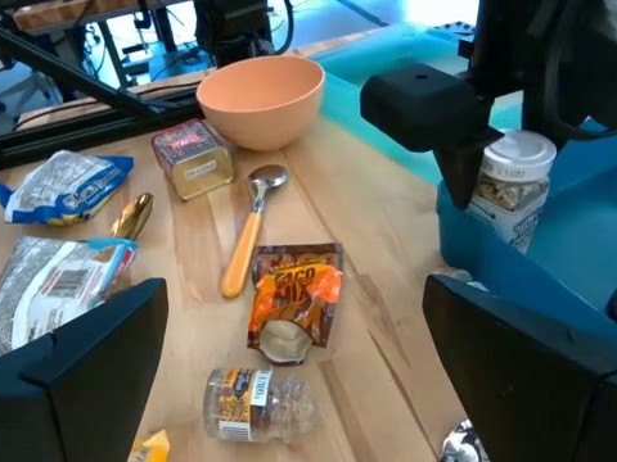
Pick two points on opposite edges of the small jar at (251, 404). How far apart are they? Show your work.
Physical size: about 6.4 cm
Edge pixels: (205, 402), (314, 409)
Size in pixels = sqrt((314 - 205)^2 + (409 - 402)^2) = 109 px
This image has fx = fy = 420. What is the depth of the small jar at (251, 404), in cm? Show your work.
Distance from the camera = focal length * physical size / size in pixels = 420 * 6.4 / 109 = 24.7 cm
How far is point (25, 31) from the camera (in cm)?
137.2
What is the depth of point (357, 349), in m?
0.296
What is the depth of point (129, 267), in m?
0.390
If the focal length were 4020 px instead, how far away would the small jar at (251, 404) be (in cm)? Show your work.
Distance from the camera = focal length * physical size / size in pixels = 4020 * 6.4 / 109 = 236.0 cm
